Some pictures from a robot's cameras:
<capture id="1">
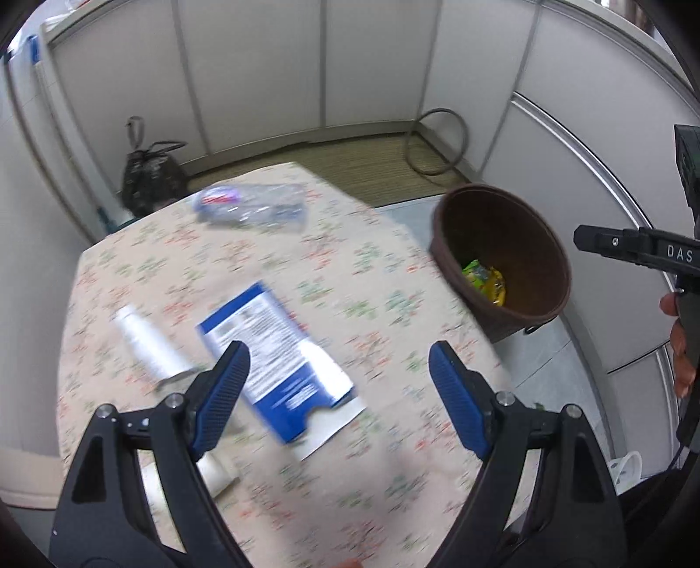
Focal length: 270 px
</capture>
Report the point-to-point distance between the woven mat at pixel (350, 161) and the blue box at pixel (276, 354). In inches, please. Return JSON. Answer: {"answer_in": 30.4}
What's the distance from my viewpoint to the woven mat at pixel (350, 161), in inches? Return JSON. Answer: {"answer_in": 34.0}
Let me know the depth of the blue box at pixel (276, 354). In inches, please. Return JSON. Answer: {"answer_in": 10.0}
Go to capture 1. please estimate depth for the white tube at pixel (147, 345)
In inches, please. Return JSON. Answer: {"answer_in": 8.9}
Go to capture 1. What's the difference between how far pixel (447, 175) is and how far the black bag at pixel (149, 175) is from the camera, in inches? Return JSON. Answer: {"answer_in": 12.0}
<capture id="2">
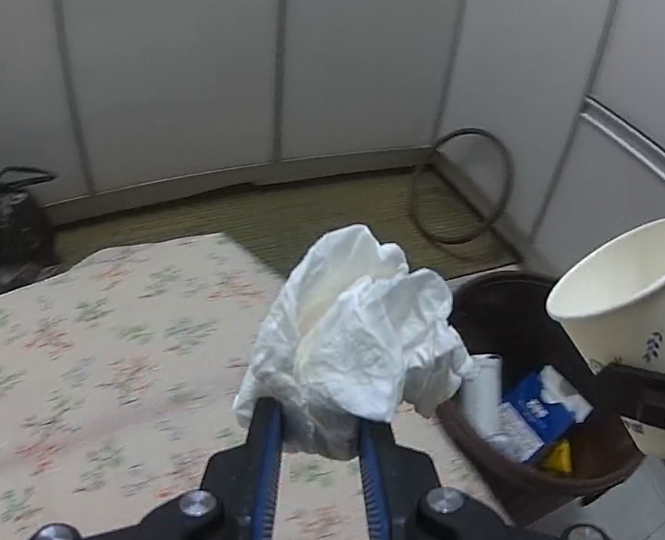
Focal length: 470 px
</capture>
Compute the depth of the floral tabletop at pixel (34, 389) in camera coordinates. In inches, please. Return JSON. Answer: {"answer_in": 14.0}
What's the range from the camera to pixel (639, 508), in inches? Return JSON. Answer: {"answer_in": 21.9}
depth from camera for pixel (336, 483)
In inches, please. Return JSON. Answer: {"answer_in": 13.2}
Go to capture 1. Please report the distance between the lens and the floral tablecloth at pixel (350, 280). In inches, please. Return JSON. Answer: {"answer_in": 13.0}
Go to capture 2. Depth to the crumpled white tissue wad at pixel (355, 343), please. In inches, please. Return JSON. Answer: {"answer_in": 4.3}
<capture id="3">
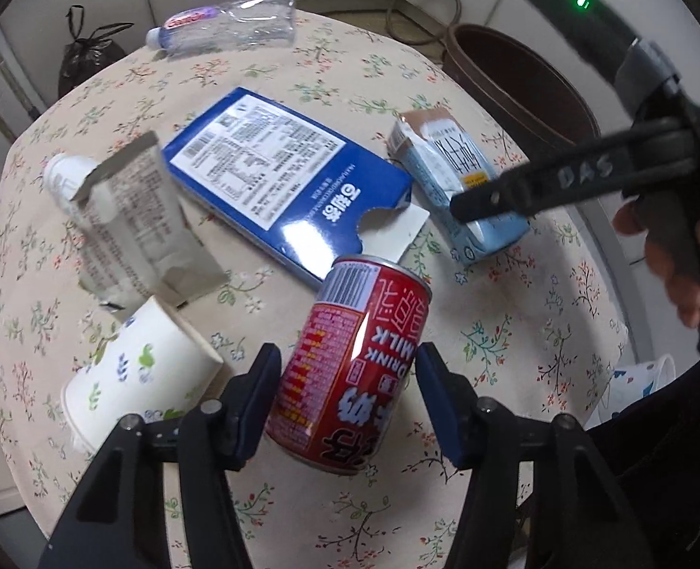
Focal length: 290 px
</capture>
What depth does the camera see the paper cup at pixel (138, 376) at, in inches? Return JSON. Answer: {"answer_in": 3.8}
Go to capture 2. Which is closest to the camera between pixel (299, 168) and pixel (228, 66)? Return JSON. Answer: {"answer": "pixel (228, 66)"}
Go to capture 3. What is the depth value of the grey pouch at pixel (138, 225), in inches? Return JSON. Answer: {"answer_in": 4.3}
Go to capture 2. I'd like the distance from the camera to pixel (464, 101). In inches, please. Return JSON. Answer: {"answer_in": 38.5}
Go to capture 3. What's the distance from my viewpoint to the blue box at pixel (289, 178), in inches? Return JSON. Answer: {"answer_in": 6.4}
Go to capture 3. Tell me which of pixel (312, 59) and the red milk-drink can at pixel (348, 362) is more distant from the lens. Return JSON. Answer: {"answer": "pixel (312, 59)"}
